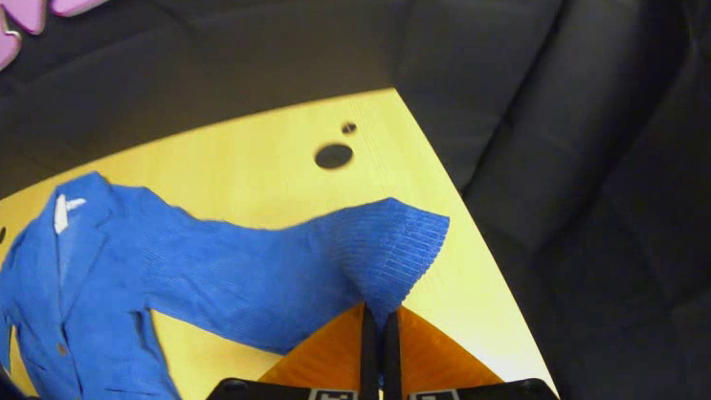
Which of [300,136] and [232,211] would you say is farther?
[300,136]

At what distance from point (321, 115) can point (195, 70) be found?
0.224 meters

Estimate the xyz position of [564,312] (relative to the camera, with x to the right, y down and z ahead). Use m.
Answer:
(0.512, 0.329, 0.590)

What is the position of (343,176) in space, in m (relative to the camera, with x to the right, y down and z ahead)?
(-0.017, -0.035, 0.404)

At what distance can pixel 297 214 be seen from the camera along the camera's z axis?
1.208ft

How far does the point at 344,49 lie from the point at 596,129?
491 millimetres

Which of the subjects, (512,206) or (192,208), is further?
(512,206)

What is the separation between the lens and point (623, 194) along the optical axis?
43.8 cm

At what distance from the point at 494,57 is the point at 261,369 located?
623 millimetres

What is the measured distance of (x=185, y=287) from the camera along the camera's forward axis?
0.278m

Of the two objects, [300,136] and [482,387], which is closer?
[482,387]

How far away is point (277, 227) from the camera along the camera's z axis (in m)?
0.357

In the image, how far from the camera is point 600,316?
472 millimetres

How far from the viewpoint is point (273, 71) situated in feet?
1.382

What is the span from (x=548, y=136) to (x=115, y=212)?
2.610 ft

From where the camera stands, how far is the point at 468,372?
0.080m

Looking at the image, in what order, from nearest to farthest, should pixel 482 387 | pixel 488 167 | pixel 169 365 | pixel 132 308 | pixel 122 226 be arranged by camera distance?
pixel 482 387 → pixel 169 365 → pixel 132 308 → pixel 122 226 → pixel 488 167

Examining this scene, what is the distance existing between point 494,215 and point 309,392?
2.625 feet

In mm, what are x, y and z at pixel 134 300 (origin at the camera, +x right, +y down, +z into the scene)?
(-266, 138, 279)

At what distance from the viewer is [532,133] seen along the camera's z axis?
0.546m

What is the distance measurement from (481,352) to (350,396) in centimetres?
23.7

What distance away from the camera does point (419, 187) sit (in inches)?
15.09

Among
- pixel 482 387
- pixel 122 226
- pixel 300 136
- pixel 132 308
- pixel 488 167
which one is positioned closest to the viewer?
pixel 482 387
